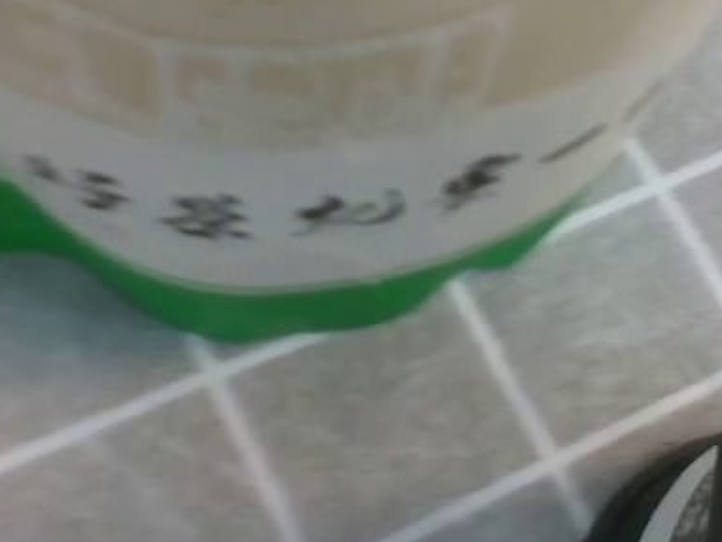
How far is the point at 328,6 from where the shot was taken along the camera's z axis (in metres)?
0.102

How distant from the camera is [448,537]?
0.194 meters

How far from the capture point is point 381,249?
0.544 feet

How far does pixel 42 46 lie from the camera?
0.112 m

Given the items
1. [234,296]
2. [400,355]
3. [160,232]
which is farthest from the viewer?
[400,355]

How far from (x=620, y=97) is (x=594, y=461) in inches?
3.04

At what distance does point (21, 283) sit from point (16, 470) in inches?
1.27

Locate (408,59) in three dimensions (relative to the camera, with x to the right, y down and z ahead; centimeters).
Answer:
(0.5, -2.1, 11.5)

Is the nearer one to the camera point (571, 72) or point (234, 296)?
point (571, 72)

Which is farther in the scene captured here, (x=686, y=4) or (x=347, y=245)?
(x=347, y=245)

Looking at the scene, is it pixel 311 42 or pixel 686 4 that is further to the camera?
pixel 686 4

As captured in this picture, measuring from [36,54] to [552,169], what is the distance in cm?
7.6

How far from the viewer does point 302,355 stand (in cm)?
20.2

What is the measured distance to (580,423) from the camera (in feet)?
0.672

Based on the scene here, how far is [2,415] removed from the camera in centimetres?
19.1

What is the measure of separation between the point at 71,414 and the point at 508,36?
0.109 metres

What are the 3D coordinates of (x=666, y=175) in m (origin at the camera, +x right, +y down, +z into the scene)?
(0.060, -0.019, 0.226)

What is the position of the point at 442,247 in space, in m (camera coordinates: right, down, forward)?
(0.012, -0.004, 0.174)

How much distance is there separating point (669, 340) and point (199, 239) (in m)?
0.100

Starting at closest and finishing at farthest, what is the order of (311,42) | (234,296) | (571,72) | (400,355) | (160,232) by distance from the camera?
(311,42) < (571,72) < (160,232) < (234,296) < (400,355)

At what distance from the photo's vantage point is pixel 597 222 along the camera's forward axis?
22.0 centimetres

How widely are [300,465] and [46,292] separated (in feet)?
0.173

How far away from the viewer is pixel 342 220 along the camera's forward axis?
15.2cm
